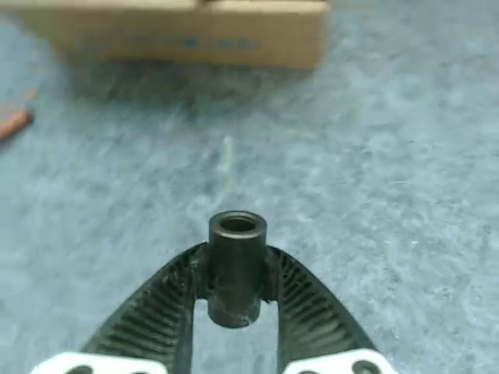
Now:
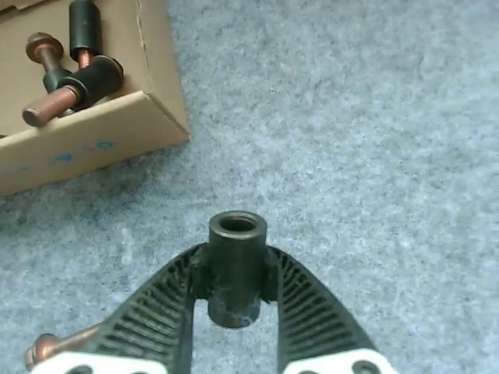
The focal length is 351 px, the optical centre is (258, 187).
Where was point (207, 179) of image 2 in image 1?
[322, 116]
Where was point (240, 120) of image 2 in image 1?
[375, 67]
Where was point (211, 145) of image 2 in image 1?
[337, 82]
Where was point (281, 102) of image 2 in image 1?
[423, 64]
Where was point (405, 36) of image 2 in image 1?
out of view
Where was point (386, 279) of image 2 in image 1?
[462, 269]
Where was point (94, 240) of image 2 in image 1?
[189, 136]
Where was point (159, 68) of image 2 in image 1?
out of view
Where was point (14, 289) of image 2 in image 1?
[93, 156]
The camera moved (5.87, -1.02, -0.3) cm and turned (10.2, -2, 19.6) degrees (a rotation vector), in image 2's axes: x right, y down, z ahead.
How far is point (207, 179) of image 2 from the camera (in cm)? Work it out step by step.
Match in image 1: (322, 116)
Lens distortion: small
With the camera's turn undone = (322, 116) rotated by (-10.2, 2, -19.6) degrees = (316, 159)
Disparity in x = 316 − 207 = 109 px
Pixels from centre = 316 − 258 = 58 px
Depth = (focal length × move right − pixels from centre × move ahead) / disparity = (351 × 5.87 − 58 × (-0.3)) / 109 = (2060.37 − (-17.4)) / 109 = 2077.77 / 109 = 19.1 cm
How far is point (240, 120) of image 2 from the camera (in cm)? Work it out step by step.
Match in image 1: (375, 67)
Lens distortion: small
With the camera's turn undone = (375, 67) rotated by (-10.2, 2, -19.6) degrees = (347, 99)
Disparity in x = 347 − 240 = 107 px
Pixels from centre = 347 − 258 = 89 px
Depth = (focal length × move right − pixels from centre × move ahead) / disparity = (351 × 5.87 − 89 × (-0.3)) / 107 = (2060.37 − (-26.7)) / 107 = 2087.07 / 107 = 19.5 cm
